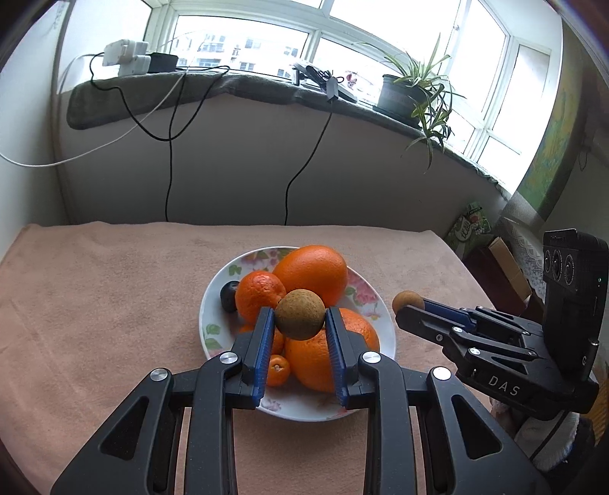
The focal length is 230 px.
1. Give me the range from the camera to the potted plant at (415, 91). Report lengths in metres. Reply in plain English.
From where the picture was taken, the potted plant at (415, 91) is about 0.374 m away.
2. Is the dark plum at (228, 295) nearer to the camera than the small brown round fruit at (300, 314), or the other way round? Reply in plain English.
Between the small brown round fruit at (300, 314) and the dark plum at (228, 295), the one that comes first in depth is the small brown round fruit.
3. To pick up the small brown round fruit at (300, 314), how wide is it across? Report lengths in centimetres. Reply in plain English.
The true width of the small brown round fruit at (300, 314) is 2.7 cm.
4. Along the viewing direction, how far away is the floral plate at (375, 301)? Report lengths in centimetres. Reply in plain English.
In this image, the depth of the floral plate at (375, 301) is roughly 23.6 cm.
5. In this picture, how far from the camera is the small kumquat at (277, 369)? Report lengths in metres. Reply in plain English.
The distance between the lens and the small kumquat at (277, 369) is 0.146 m.
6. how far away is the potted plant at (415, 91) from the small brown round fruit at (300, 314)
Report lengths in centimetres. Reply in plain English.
Going straight from the small brown round fruit at (300, 314) to the potted plant at (415, 91) covers 52.6 cm.
